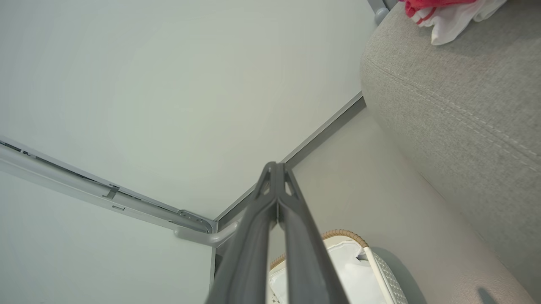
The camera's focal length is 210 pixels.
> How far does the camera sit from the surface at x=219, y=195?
86.2 cm
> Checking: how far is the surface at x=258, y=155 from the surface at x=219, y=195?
25.6 cm
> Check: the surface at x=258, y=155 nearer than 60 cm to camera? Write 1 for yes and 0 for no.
0
